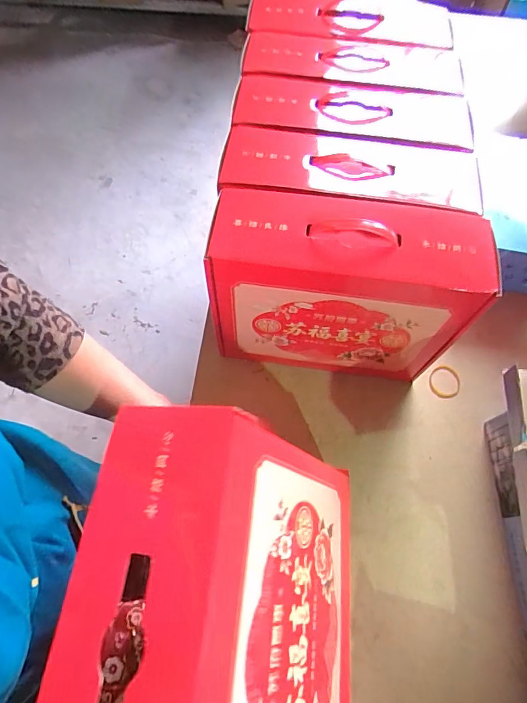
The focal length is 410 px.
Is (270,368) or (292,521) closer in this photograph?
(292,521)

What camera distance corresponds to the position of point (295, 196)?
1.630ft

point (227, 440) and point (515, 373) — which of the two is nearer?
point (227, 440)

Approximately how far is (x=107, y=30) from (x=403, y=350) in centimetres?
256.6

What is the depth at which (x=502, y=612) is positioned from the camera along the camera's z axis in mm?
561

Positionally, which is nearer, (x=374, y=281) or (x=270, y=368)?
(x=374, y=281)

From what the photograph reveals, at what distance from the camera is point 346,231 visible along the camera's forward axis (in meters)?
0.477

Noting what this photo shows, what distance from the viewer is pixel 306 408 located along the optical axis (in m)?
0.690

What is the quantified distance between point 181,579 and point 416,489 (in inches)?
18.00

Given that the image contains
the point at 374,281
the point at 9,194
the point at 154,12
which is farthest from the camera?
the point at 154,12

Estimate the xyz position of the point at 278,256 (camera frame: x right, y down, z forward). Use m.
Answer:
(0.018, -0.109, 0.470)

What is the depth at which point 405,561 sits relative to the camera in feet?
1.931

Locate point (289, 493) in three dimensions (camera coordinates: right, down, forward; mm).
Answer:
(23, 129, 374)

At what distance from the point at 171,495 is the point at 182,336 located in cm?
131.0

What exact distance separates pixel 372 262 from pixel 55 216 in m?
1.737

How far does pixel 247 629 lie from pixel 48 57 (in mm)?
2863

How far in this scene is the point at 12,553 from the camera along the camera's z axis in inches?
9.89

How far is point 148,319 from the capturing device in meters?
1.559

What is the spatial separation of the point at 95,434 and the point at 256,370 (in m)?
0.853

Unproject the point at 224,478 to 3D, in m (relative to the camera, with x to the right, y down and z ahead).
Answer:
(-0.030, 0.099, 0.318)

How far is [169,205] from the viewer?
71.34 inches

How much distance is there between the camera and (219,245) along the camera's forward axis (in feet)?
1.572

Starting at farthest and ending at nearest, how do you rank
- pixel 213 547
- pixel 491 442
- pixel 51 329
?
pixel 491 442 > pixel 51 329 > pixel 213 547
